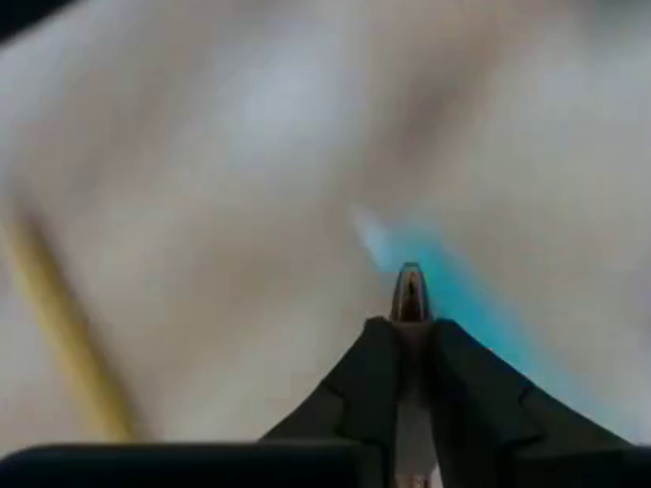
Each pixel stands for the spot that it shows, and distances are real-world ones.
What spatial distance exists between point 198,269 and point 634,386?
111 mm

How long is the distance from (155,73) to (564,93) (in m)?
0.097

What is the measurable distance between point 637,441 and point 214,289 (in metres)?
0.111

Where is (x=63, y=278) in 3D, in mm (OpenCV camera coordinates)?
(-65, 9, 133)

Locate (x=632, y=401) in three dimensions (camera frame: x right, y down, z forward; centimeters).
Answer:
(7.6, 3.9, 11.8)

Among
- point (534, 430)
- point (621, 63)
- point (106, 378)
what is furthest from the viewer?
point (106, 378)

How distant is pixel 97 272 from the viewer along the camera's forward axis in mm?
132

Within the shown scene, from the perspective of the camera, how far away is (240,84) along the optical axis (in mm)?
125

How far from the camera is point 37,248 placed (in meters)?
0.134

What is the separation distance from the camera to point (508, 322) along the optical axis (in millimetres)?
120

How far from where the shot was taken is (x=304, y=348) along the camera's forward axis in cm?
12.7

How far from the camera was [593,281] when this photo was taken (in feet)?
0.385

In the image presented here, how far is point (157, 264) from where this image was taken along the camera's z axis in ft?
0.427

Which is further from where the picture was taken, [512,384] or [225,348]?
[225,348]

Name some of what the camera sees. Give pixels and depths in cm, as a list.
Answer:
- thin brown pen (408, 291): 11.8 cm
- teal pen (454, 299): 12.2 cm
- yellowish stick (60, 324): 13.4 cm

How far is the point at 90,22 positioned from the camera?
0.128 metres

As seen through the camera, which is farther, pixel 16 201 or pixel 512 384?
pixel 16 201

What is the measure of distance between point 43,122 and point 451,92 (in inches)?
3.90
